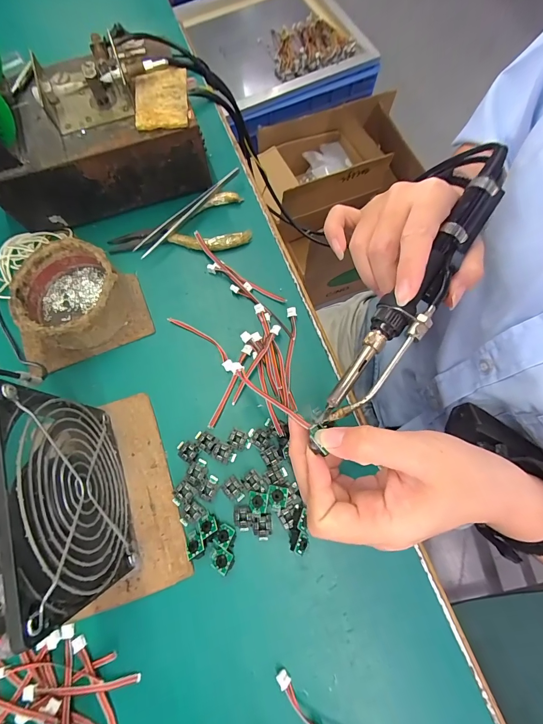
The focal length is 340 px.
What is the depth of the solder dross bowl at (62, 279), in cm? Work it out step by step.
Edges: (12, 281), (116, 281)
Real span across the view: about 8.8 cm
Apparent span = 116 - 12 = 104 px
Distance from the camera = focal length * real span / apparent span = 340 * 8.8 / 104 = 28.8 cm
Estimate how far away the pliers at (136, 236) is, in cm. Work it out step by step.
Edges: (108, 242), (241, 202)
Real span across the view: about 13.2 cm
Apparent span = sqrt((241 - 108)^2 + (242 - 202)^2) = 139 px
Distance from the camera = focal length * real span / apparent span = 340 * 13.2 / 139 = 32.3 cm
